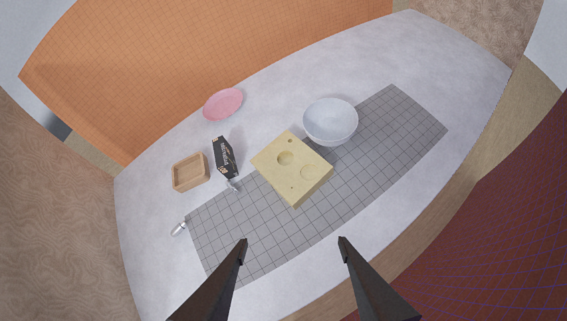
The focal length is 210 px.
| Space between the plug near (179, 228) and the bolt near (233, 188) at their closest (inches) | 5 |
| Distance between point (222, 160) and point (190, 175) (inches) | 5 |
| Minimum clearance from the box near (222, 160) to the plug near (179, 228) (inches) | 6 |
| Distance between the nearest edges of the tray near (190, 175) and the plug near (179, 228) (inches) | 3 |
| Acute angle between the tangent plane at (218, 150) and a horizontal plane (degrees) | 0 |
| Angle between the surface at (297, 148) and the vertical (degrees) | 90 |
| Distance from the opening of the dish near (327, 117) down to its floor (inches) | 2 |
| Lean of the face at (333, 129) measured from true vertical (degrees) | 90 |
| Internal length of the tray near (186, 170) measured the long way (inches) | 3 |
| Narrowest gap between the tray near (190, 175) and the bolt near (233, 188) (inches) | 2 |
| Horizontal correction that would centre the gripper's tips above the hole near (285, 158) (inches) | 8 |
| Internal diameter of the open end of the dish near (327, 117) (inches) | 5 |
